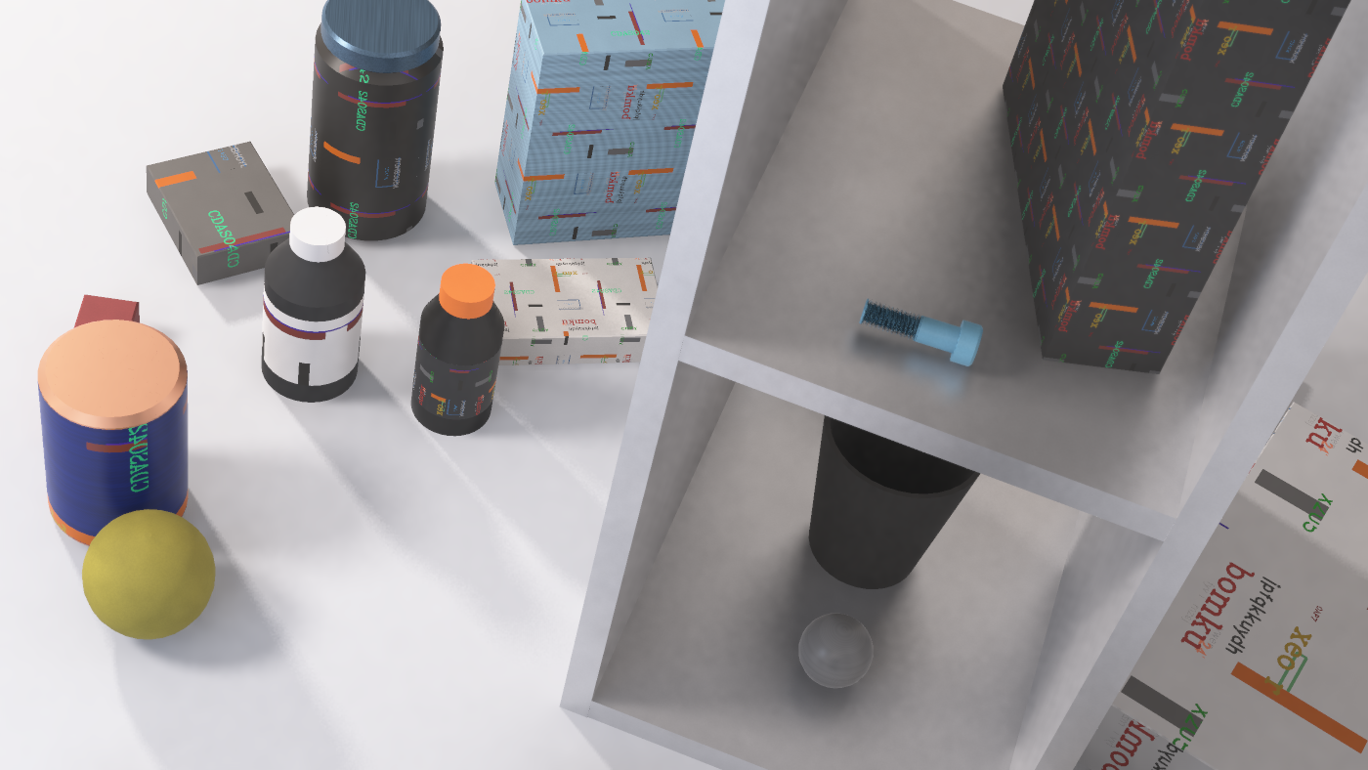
How far is the spot at x=1014, y=33 from me, looking through this camera?
106.6 cm
From the camera, how far is the ball at pixel x=149, y=574?
104.7 cm
From the camera, how far is the can at pixel x=112, y=425?
104.6 cm
the depth at the box at pixel x=573, y=309?
126.6 cm
Which is nearest the camera out of the cup at pixel x=873, y=515 and the spot at x=1091, y=328?
the spot at x=1091, y=328
Where along the depth axis is the spot at x=486, y=418, counting from the camera?
122.5 cm
Give me the depth of the spot at x=52, y=753.
104.0 cm
i need the depth for the spot at x=899, y=581
118.2 cm
